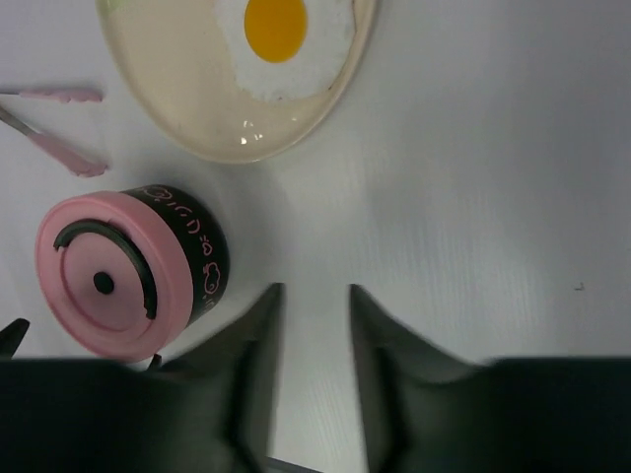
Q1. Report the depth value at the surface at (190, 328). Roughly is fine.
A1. 37 cm

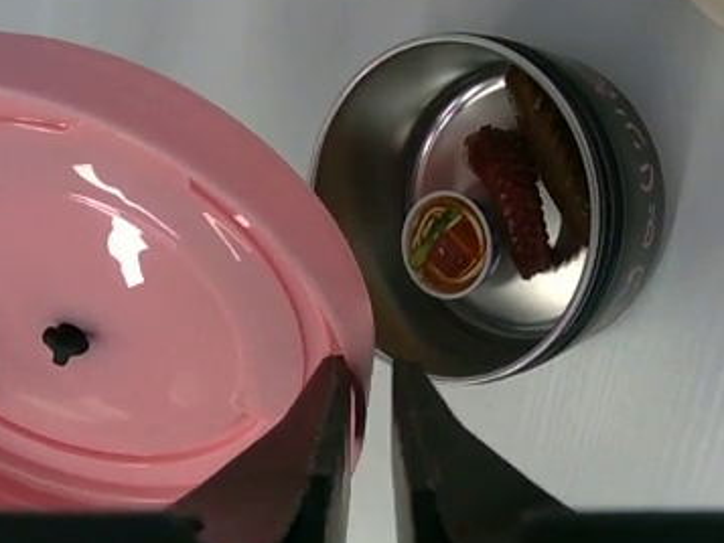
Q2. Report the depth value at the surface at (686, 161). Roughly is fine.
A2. 27 cm

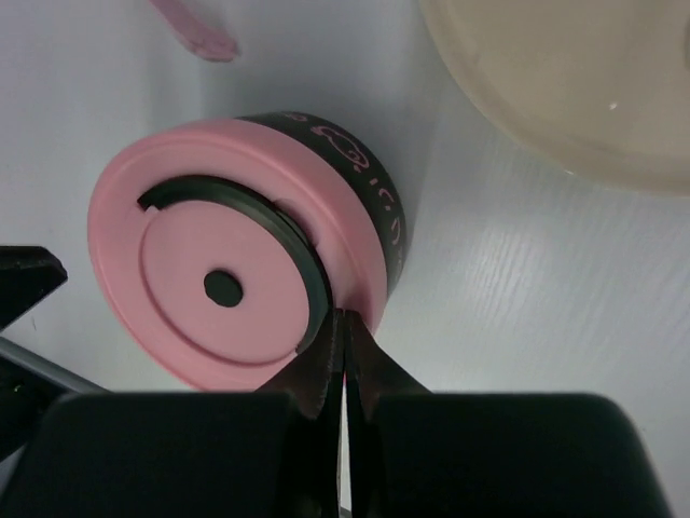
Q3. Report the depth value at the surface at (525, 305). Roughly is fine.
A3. 20 cm

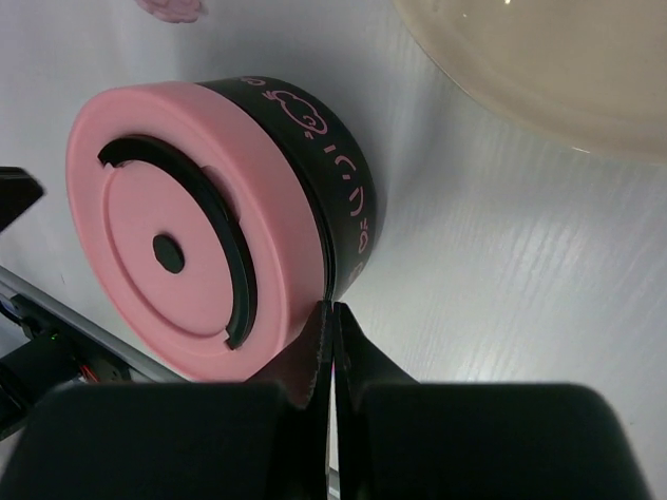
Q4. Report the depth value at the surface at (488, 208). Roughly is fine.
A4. 17 cm

